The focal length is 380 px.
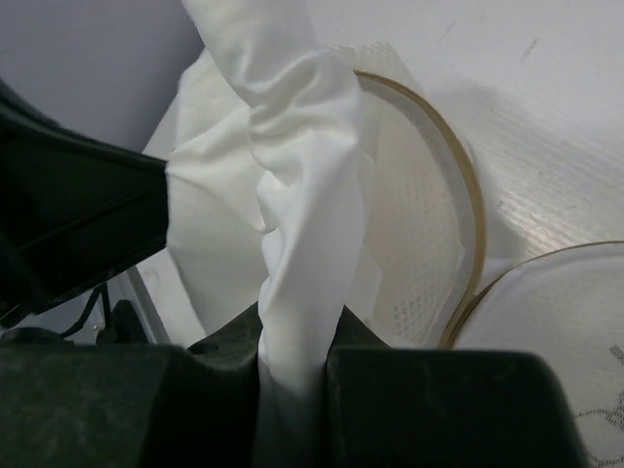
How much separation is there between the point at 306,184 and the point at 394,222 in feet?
0.607

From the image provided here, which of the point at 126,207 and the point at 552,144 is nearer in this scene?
the point at 126,207

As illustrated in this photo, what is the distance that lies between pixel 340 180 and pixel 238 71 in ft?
0.133

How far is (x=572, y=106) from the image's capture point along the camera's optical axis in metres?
0.222

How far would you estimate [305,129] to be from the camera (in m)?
0.097

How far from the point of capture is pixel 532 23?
0.248m

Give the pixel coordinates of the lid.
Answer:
(555, 331)

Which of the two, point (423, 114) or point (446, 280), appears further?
point (423, 114)

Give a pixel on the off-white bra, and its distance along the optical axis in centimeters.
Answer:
[301,195], 8.9 centimeters

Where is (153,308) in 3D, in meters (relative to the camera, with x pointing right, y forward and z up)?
(-0.183, 0.420, -0.084)

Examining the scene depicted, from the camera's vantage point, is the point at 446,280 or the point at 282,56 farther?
the point at 446,280

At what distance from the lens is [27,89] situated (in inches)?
16.94

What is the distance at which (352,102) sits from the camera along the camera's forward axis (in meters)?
0.102

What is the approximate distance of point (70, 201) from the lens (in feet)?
0.469

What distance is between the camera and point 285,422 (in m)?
0.071

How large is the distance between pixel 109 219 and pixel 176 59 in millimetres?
436

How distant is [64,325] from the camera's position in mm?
390

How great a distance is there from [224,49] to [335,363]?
0.308ft

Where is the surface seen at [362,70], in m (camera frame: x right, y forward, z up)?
(0.034, 0.309, 0.130)
